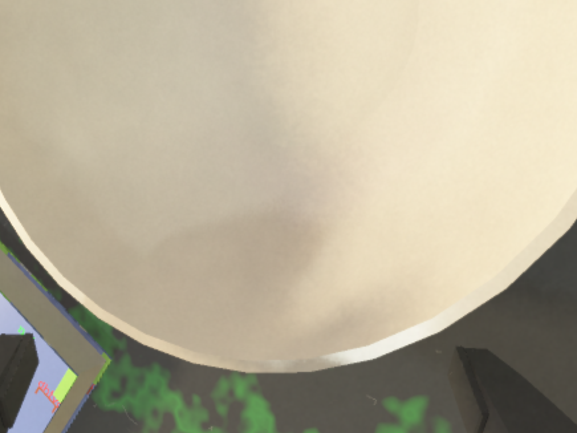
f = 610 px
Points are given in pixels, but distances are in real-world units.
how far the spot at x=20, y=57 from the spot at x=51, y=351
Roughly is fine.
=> 10 cm
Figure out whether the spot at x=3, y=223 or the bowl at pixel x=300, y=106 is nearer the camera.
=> the bowl at pixel x=300, y=106
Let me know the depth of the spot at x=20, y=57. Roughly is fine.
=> 19 cm
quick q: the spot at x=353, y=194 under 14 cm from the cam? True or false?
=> false
